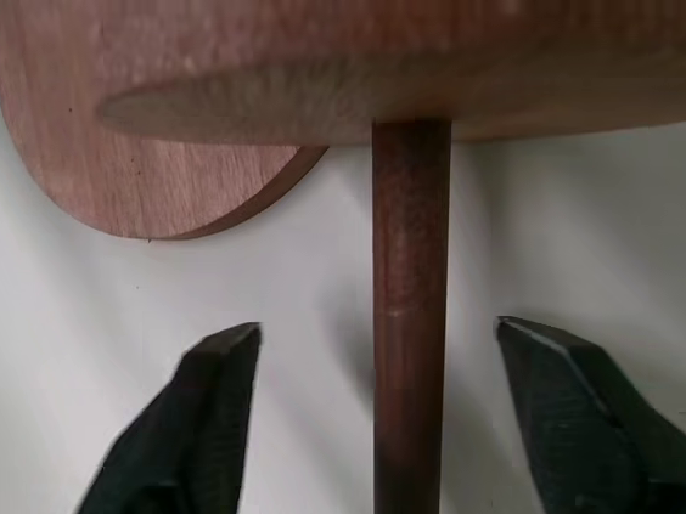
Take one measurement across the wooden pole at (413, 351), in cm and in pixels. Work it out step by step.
Real size ≈ 1.2 cm
Endpoints: (375, 351), (444, 351)
Size in pixels = 444 − 375 = 69 px
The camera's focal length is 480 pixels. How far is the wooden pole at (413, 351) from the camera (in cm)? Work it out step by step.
Distance = focal length × real size ÷ size in pixels = 480 × 1.2 ÷ 69 = 8.3 cm
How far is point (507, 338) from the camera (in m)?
0.098
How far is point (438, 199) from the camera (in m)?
0.076
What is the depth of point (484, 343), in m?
0.112
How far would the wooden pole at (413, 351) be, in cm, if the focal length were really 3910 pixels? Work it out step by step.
Distance = focal length × real size ÷ size in pixels = 3910 × 1.2 ÷ 69 = 68.0 cm
